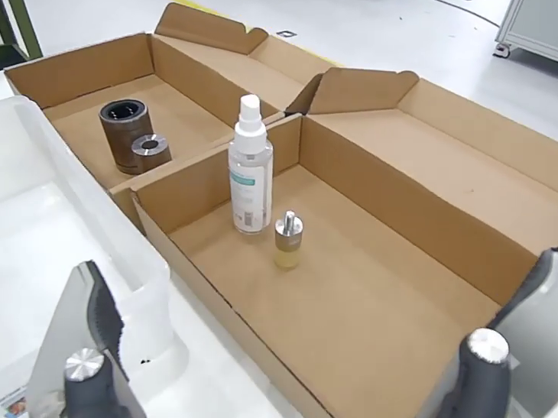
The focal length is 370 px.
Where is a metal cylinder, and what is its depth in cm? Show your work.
Pixel: (126, 119)
Opposite edges: (108, 143), (152, 128)
Size in pixels = √((152 − 108)² + (143 − 128)²) = 46 px
Actual size ≈ 4.9 cm
Depth = focal length × actual size / size in pixels = 370 × 4.9 / 46 = 39.4 cm
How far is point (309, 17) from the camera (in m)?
2.76
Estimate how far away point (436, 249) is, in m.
0.37
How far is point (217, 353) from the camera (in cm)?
29.9
